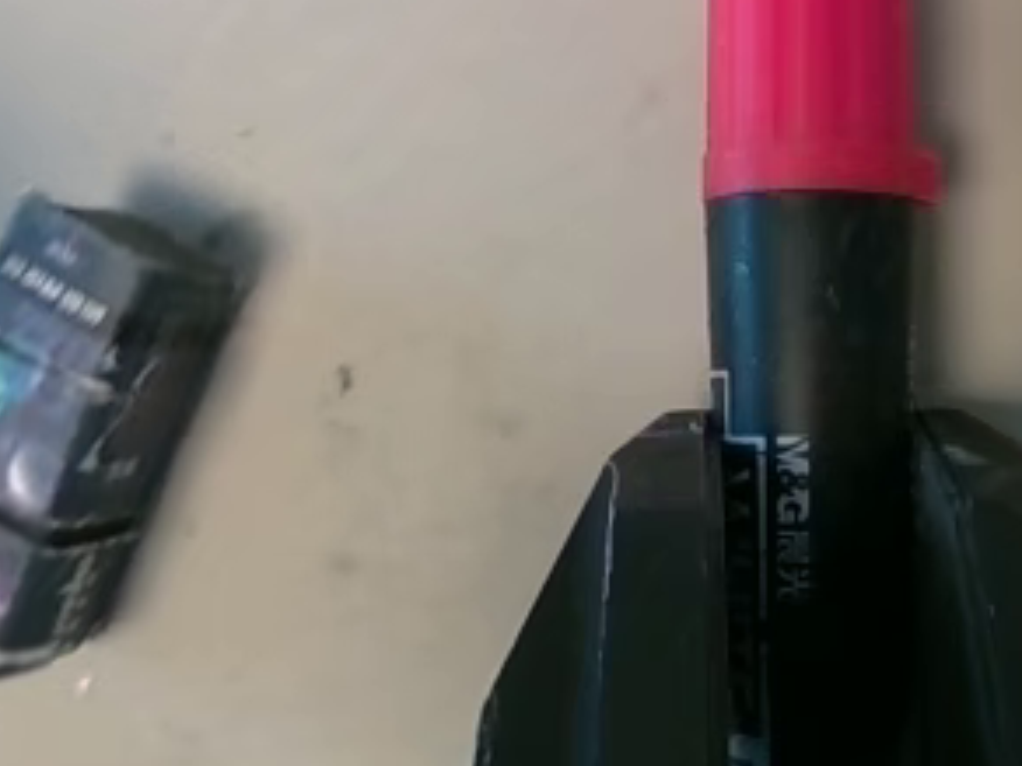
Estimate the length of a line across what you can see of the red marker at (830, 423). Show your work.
Real span ≈ 1.6 cm
Edges: (719, 423), (911, 423)
Apparent span = 911 − 719 = 192 px
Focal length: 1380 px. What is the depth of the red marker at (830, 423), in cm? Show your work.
Distance = focal length × real span / apparent span = 1380 × 1.6 / 192 = 11.5 cm
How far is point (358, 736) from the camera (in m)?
0.131
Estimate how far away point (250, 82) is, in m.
0.134
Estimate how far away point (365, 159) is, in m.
0.131
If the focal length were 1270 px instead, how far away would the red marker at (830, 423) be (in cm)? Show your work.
Distance = focal length × real span / apparent span = 1270 × 1.6 / 192 = 10.6 cm
